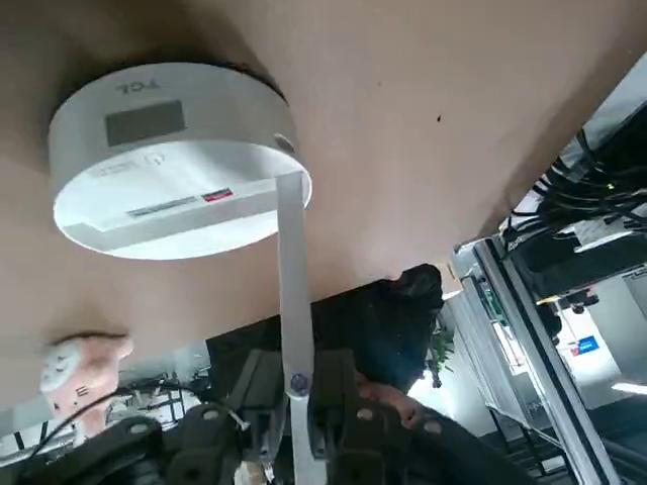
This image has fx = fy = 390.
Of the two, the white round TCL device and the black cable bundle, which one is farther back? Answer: the black cable bundle
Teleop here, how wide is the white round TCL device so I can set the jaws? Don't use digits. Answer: four inches
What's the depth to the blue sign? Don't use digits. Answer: one hundred ninety-five inches
